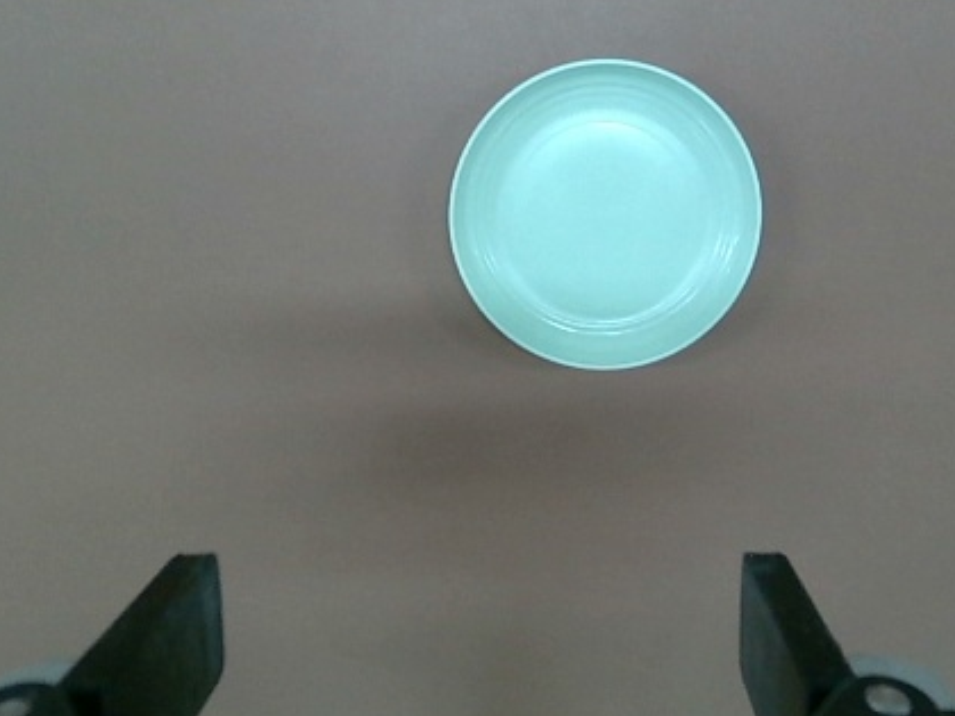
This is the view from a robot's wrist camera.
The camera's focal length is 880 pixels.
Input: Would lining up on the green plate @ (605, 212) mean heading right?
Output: yes
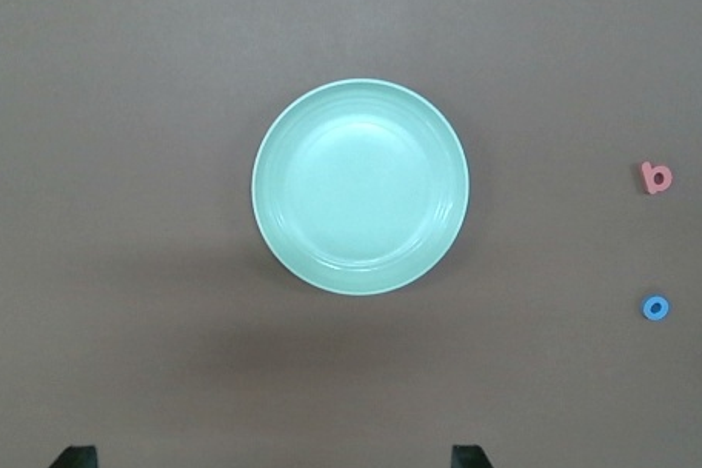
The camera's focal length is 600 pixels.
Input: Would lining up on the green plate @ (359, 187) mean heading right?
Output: yes
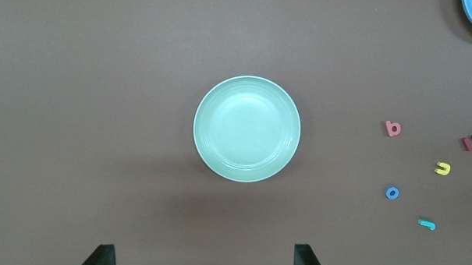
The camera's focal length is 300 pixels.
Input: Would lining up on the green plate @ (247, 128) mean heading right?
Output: yes
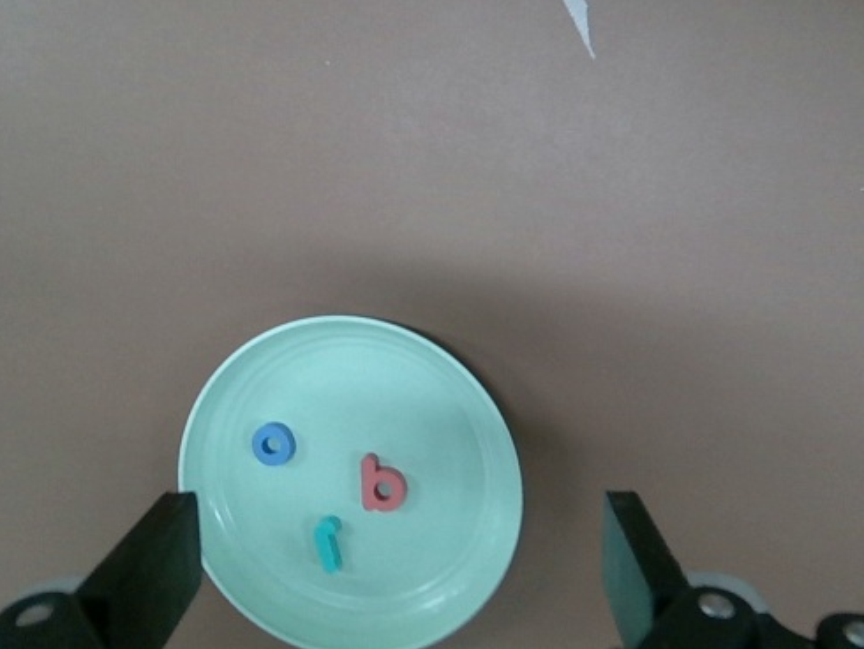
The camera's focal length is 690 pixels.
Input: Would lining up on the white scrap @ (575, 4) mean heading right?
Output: yes
